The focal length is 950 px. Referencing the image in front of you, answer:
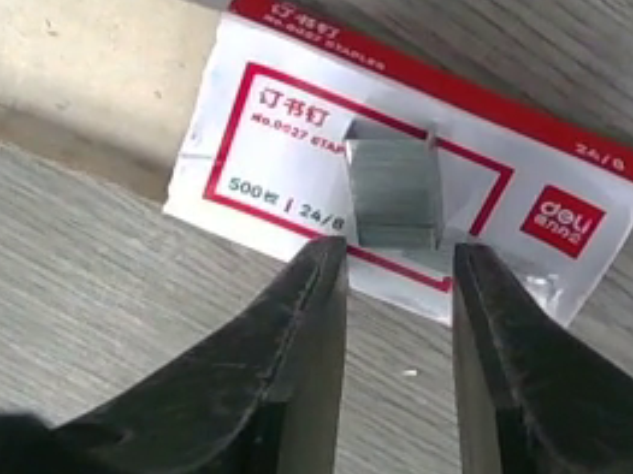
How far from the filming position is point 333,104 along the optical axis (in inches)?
5.49

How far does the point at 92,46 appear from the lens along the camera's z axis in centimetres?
15.4

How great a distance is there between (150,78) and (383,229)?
0.046m

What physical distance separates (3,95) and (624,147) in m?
0.103

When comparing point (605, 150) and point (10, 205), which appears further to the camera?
point (10, 205)

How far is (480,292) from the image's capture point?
0.389ft

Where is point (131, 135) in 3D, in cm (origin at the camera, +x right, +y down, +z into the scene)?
(-3.1, -1.7, 16.3)

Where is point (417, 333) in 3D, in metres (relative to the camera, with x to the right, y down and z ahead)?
(0.019, 0.018, 0.176)

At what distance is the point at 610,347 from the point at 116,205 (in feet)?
0.302

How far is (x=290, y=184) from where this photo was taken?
0.150 meters

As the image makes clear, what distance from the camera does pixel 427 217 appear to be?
0.142 m

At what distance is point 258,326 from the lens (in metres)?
0.108

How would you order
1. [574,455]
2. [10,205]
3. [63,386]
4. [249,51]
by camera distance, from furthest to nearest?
[63,386]
[10,205]
[249,51]
[574,455]

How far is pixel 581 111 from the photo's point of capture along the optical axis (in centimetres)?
14.3

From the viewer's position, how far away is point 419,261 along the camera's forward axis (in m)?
0.151

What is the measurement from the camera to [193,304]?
18.4cm

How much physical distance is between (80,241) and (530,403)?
0.117m

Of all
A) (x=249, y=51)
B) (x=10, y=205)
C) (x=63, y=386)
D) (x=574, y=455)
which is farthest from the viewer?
(x=63, y=386)

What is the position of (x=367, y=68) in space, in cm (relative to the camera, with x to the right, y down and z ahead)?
(0.7, -2.4, 13.6)

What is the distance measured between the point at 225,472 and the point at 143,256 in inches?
4.73

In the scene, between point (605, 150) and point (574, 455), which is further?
point (605, 150)

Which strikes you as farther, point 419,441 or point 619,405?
point 419,441
